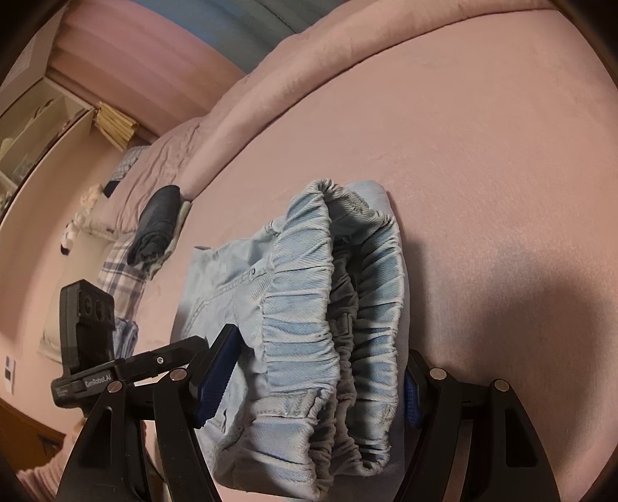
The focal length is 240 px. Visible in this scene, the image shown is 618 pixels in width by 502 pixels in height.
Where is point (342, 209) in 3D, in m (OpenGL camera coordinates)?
(0.015, 0.025, -0.102)

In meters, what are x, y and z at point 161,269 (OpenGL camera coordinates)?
(-0.403, -0.012, -0.560)

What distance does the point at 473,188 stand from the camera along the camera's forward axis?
9.3 centimetres

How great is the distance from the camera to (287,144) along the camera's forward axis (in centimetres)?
29.2

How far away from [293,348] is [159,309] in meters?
0.448

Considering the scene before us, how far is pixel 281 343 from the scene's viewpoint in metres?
0.081

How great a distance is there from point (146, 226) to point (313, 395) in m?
0.656

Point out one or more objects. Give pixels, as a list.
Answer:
- gathered waistband (328, 309)

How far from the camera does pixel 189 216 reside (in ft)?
1.896

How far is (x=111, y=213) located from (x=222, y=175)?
29.01 inches

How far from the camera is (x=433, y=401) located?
6.3 cm

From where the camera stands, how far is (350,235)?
116mm

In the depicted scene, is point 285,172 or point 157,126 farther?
point 157,126

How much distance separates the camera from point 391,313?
0.093 meters

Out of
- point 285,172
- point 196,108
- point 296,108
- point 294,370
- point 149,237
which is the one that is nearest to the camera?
point 294,370

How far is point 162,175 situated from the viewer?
834mm

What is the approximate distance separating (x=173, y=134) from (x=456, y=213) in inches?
50.85

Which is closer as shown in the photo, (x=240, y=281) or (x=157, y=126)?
(x=240, y=281)
